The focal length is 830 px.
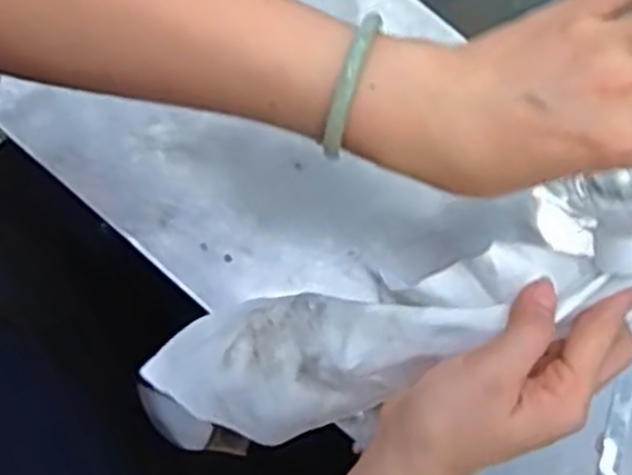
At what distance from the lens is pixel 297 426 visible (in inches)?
17.21

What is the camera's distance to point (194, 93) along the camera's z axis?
1.097ft

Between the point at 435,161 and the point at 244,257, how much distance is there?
0.191 metres

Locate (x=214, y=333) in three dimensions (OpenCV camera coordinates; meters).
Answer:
(-0.054, 0.051, 0.447)

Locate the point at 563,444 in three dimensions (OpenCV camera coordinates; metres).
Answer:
(0.143, 0.120, 0.474)

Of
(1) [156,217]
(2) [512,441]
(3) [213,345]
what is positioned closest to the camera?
(2) [512,441]

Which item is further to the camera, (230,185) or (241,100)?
(230,185)

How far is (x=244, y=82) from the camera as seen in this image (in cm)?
32.7

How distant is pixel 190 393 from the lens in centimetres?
44.1

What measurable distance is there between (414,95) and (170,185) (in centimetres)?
22.2

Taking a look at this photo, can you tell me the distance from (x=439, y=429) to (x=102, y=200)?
0.254 metres

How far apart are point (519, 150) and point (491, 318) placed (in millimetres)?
93

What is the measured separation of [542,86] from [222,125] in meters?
0.243

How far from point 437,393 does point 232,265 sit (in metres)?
0.179

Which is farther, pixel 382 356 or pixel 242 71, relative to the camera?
pixel 382 356

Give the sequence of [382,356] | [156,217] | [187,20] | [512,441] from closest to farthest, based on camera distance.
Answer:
[187,20], [512,441], [382,356], [156,217]

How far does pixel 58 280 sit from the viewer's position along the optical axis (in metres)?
0.641

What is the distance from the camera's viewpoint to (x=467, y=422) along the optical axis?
1.132 feet

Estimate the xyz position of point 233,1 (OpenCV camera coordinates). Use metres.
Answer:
(-0.031, -0.090, 0.323)

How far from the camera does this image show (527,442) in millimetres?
361

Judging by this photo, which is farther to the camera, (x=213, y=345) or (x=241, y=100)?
(x=213, y=345)

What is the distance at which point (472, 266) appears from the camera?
392 millimetres

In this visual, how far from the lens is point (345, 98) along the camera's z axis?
31.9cm
